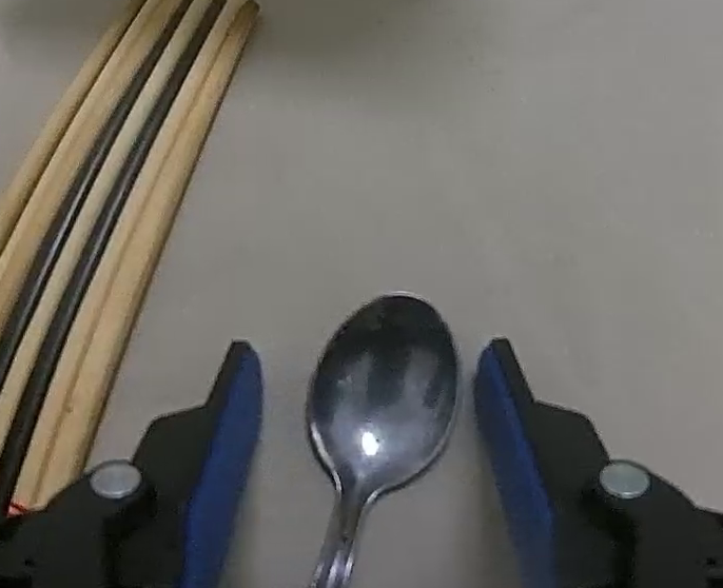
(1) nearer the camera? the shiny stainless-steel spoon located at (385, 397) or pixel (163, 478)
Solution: Pixel (163, 478)
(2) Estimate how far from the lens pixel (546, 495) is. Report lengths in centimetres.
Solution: 8.3 centimetres
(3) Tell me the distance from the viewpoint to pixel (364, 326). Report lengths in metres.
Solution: 0.122 metres
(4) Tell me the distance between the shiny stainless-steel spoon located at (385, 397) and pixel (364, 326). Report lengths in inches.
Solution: 0.6 inches
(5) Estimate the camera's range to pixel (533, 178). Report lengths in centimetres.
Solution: 14.2 centimetres
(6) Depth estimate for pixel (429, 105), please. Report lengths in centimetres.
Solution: 15.2 centimetres
